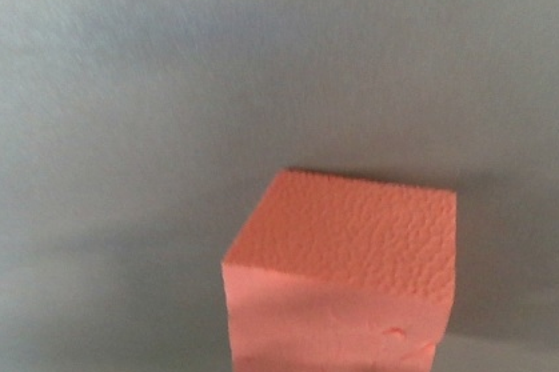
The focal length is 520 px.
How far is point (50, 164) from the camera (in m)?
0.206
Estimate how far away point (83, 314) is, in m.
0.254
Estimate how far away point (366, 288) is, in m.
0.127
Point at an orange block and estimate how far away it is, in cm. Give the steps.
Location: (338, 270)
Opposite edges: (225, 293), (446, 324)
Span in pixels = sqrt((446 - 225)**2 + (324 - 293)**2) = 223 px
Real span ~ 5.8 cm
Depth = focal length * real span / span in pixels = 520 * 5.8 / 223 = 13.5 cm
